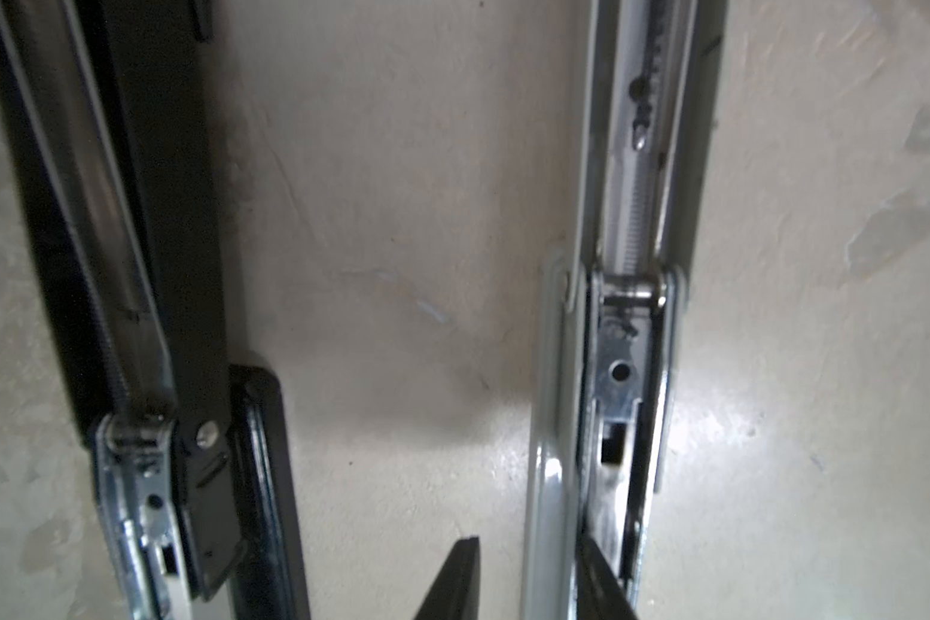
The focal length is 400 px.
How far should I advance the hand so its fingertips are level with the black stapler at (158, 358)? 1.3 centimeters
The black stapler at (158, 358) sideways from the fingers: how far? left 7.6 centimeters
